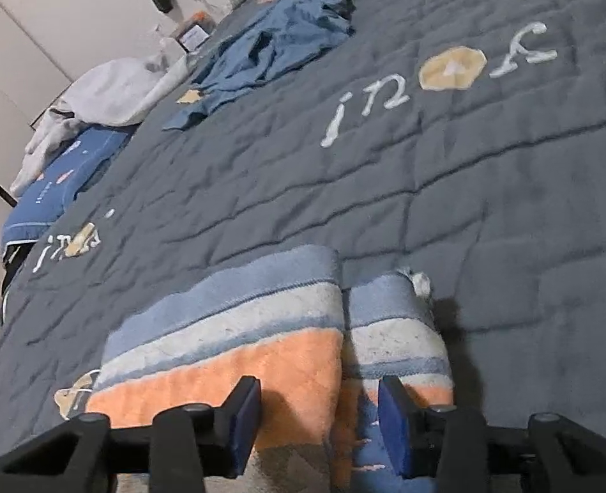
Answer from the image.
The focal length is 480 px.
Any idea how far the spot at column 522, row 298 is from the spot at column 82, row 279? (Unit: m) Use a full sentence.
Taking depth into account, the spot at column 522, row 298 and the spot at column 82, row 279 are 0.480 meters apart.

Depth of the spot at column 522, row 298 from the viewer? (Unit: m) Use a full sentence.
The estimated depth of the spot at column 522, row 298 from the camera is 0.182 meters.

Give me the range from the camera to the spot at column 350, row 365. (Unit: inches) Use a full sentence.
The spot at column 350, row 365 sits 6.4 inches from the camera.

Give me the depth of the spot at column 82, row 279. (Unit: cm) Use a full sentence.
The estimated depth of the spot at column 82, row 279 from the camera is 51.3 centimeters.

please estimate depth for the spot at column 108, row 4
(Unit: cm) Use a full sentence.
Seen from the camera, the spot at column 108, row 4 lies at a depth of 181.5 centimeters.

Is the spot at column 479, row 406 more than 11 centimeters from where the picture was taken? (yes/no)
Yes.

